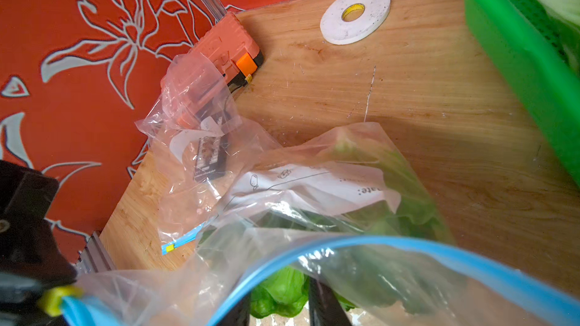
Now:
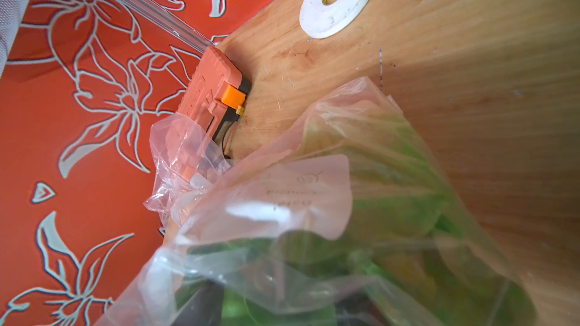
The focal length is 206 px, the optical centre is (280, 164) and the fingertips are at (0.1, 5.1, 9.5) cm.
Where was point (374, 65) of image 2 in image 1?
[368, 75]
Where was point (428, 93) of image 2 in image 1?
[398, 103]
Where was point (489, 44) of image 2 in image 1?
[437, 84]
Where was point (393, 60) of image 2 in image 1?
[382, 76]
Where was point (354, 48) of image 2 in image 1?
[357, 59]
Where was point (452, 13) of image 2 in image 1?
[423, 58]
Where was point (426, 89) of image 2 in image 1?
[397, 100]
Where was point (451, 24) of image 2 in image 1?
[421, 65]
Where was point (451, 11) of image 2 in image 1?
[422, 57]
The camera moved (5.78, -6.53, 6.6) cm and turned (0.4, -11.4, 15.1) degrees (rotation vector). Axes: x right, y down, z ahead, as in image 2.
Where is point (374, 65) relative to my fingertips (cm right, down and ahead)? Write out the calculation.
Same point in image 1: (368, 75)
Lens distortion: small, but non-square pixels can throw off triangulation
Depth by eye ~ 23.3 cm
Right of the camera ~ 10.6 cm
Down from the camera ~ -10.4 cm
Offset = (right, down, depth) - fingertips = (10.6, -10.4, 23.3) - (0.1, 5.1, 9.5) = (10.5, -15.5, 13.8) cm
Would closing now pinch that exact spot? no
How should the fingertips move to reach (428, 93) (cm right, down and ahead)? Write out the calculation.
Same point in image 1: (398, 103)
Lens distortion: small
Without the rotation = (398, 103) rotated by (-0.4, 11.4, -15.1) degrees = (435, 58)
Disparity in y = 58 - 93 = -35 px
Pixels from centre = 58 - 164 = -106 px
Depth = (focal length * move down - pixels from centre * move ahead) / disparity = (206 * (-6.53) - (-106) * 6.6) / (-35) = (-1345.18 - (-699.6)) / (-35) = -645.58 / (-35) = 18.4 cm
Right of the camera ~ 13.3 cm
Down from the camera ~ -5.9 cm
Offset = (right, down, depth) - fingertips = (13.3, -5.9, 18.4) - (0.1, 5.1, 9.5) = (13.2, -11.0, 8.9) cm
Would closing now pinch that exact spot? no
